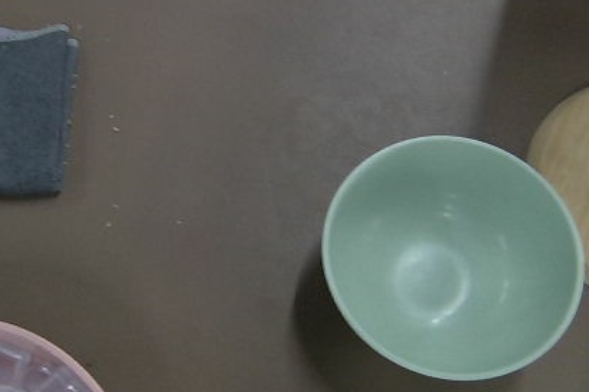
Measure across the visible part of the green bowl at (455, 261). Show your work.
Actual span ≈ 13.3 cm
Edge pixels: (333, 199), (571, 318)
Span in pixels = √((571 - 333)² + (318 - 199)²) = 266 px
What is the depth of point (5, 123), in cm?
45.0
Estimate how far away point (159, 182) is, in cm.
43.8
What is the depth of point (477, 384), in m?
0.384
